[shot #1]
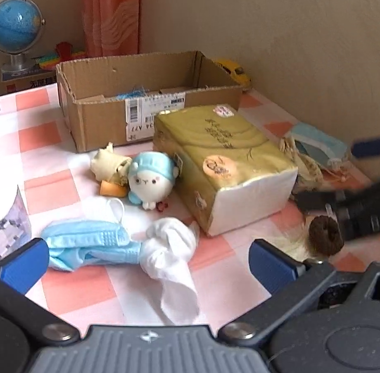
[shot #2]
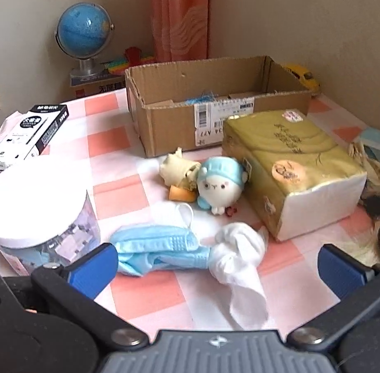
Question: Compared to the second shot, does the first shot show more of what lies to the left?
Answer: no

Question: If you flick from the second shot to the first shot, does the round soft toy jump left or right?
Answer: left

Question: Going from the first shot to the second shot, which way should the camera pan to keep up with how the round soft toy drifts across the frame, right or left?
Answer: right

